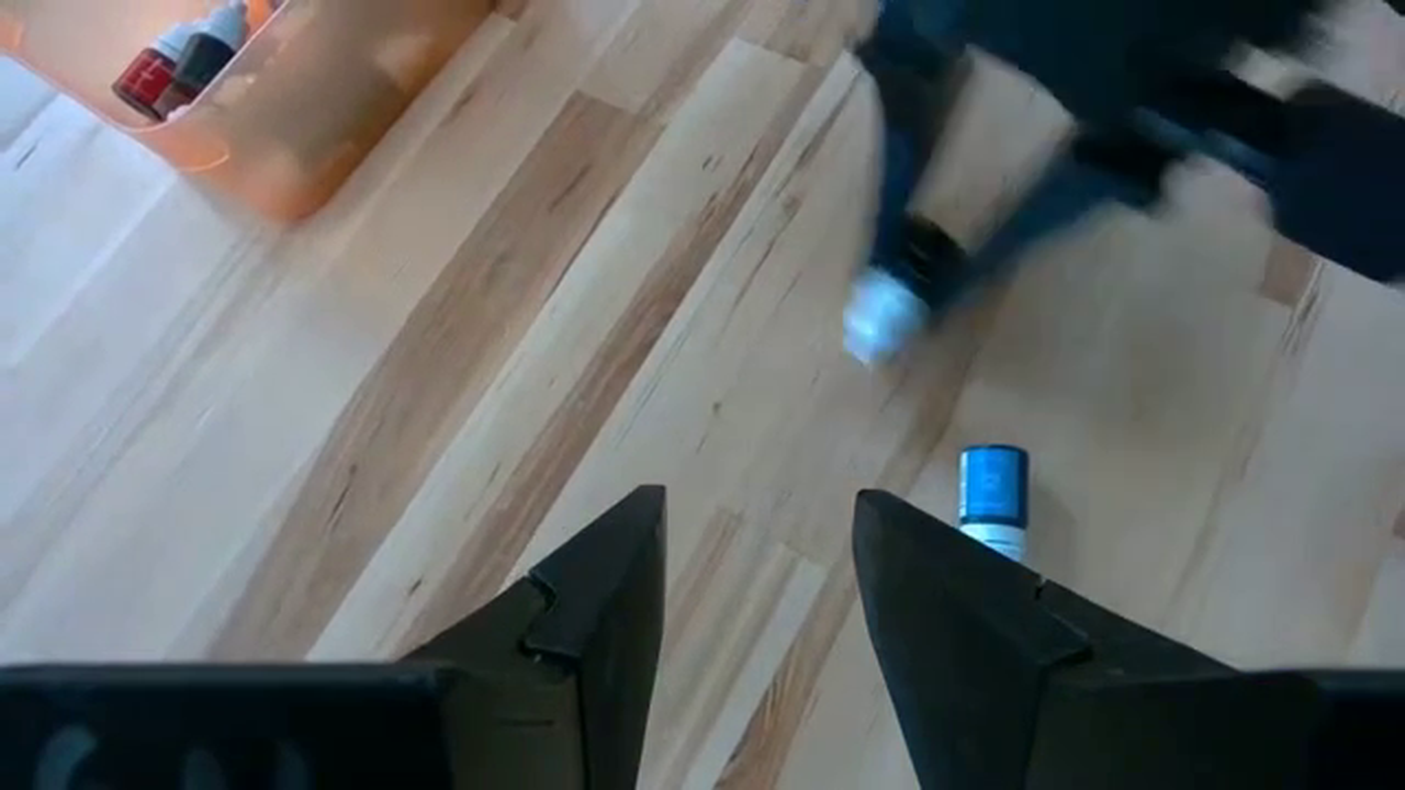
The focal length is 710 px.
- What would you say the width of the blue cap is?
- 0.018 metres
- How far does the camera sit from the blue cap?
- 0.209 metres
